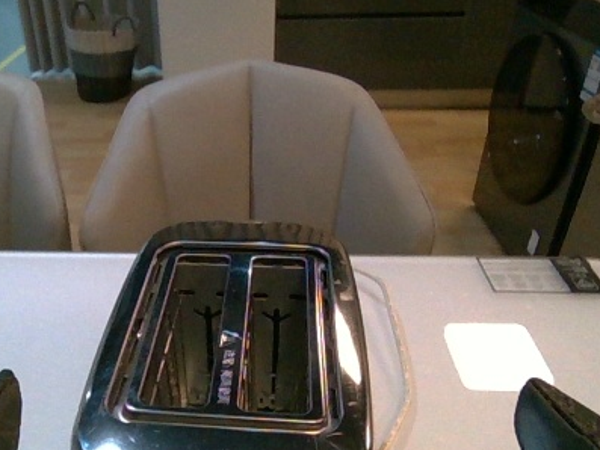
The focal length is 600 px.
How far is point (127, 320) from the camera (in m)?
0.37
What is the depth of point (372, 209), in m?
0.87
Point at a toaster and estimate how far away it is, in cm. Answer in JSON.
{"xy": [225, 406], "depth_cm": 30.6}
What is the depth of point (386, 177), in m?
0.85
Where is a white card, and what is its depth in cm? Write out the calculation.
Location: (497, 352)
Endpoints: (451, 357), (541, 357)
Apparent span = 541 - 451 = 90 px
Actual span ≈ 9.3 cm
Depth = focal length × actual span / apparent span = 600 × 9.3 / 90 = 62.0 cm
